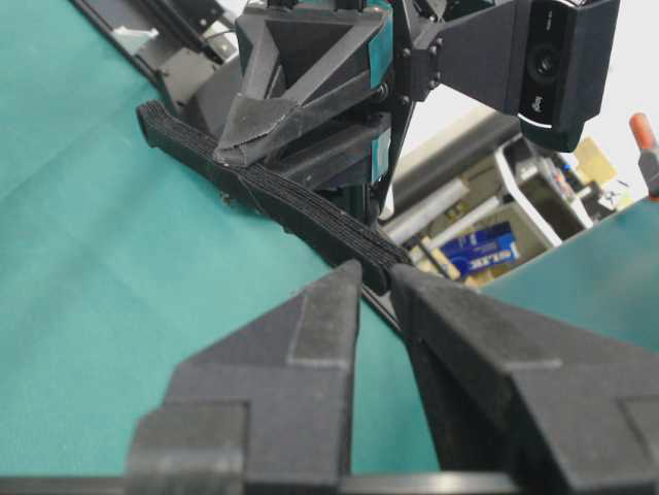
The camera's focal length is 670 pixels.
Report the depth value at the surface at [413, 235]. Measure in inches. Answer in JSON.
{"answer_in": 128.6}
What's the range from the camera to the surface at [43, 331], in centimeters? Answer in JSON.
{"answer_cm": 37.1}
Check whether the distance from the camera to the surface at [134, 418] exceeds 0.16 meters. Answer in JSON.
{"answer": true}
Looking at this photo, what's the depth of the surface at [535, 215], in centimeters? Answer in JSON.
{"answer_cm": 263.2}
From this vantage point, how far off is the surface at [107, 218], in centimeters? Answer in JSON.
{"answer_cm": 47.1}
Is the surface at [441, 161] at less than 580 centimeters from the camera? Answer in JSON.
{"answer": true}
